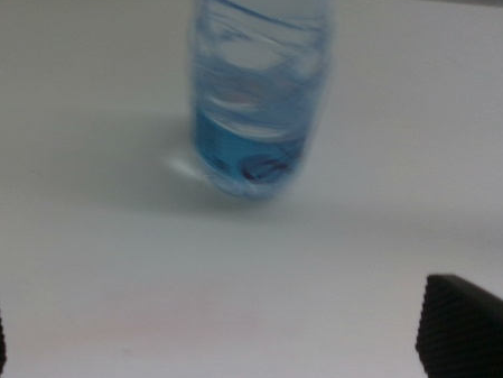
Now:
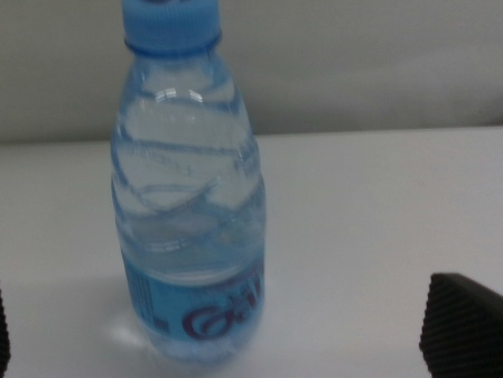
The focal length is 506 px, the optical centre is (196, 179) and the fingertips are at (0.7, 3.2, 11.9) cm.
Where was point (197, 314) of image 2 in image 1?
[254, 161]
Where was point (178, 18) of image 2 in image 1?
out of view
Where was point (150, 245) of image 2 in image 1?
[225, 101]
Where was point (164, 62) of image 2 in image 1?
out of view
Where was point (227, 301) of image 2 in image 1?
[283, 155]
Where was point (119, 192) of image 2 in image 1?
[204, 48]
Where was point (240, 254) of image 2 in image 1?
[299, 119]
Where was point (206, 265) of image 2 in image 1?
[269, 124]
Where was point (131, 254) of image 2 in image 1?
[205, 104]
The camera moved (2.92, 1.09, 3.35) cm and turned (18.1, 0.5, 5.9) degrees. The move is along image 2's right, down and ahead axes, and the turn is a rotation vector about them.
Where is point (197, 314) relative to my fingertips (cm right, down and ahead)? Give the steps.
Match in image 1: (254, 161)
Lens distortion: small
Without the rotation = (254, 161) rotated by (-18.1, -0.5, -5.9) degrees = (258, 318)
Disparity in x = 258 - 197 = 61 px
Pixels from centre = 258 - 196 = 62 px
Depth = (focal length · move right - pixels from centre · move ahead) / disparity = (506 · 2.92 - 62 · 3.35) / 61 = (1477.52 - 207.7) / 61 = 1269.82 / 61 = 20.8 cm
Right of the camera = (x - centre x) · depth / focal length = (197 - 196) · 20.8 / 506 = 0.0 cm
Down from the camera = (y - centre y) · depth / focal length = (314 - 179) · 20.8 / 506 = 5.5 cm
Offset = (right, down, depth) - fingertips = (0.0, 5.5, 20.8) - (0.7, 3.2, 11.9) = (-0.7, 2.3, 8.9) cm
Between the fingers? no
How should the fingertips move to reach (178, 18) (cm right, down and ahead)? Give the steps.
Match in image 1: out of view, so can't triangulate
Depth ≈ 14.9 cm
Right of the camera = (x - centre x) · depth / focal length = (178 - 196) · 14.9 / 506 = -0.5 cm
Down from the camera = (y - centre y) · depth / focal length = (18 - 179) · 14.9 / 506 = -4.7 cm
Offset = (right, down, depth) - fingertips = (-0.5, -4.7, 14.9) - (0.7, 3.2, 11.9) = (-1.2, -7.9, 3.0) cm
Between the fingers? no
